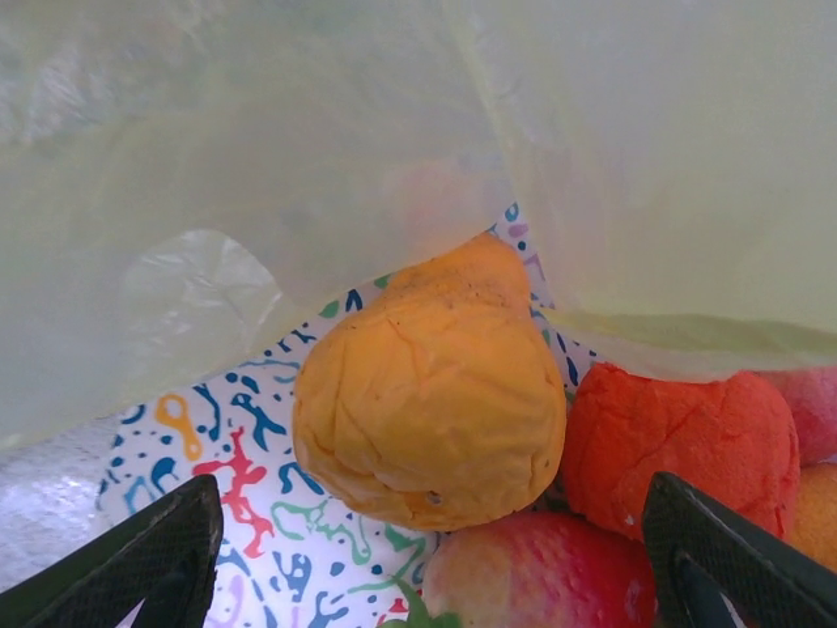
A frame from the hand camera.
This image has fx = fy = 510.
### After a quarter turn clockwise, is the red-pink fruit at x=549, y=576 above or below the orange-red fruit at x=680, y=433?
above

### Seen from the camera, in which direction would pushing the orange-red fruit at x=680, y=433 sideways first bring it nearer to the red-pink fruit at x=549, y=576: left or right?
left

### If a horizontal line sweeps up the photo from its bottom edge, which would it touch first, the red-pink fruit at x=549, y=576 or the orange-red fruit at x=680, y=433?
the red-pink fruit

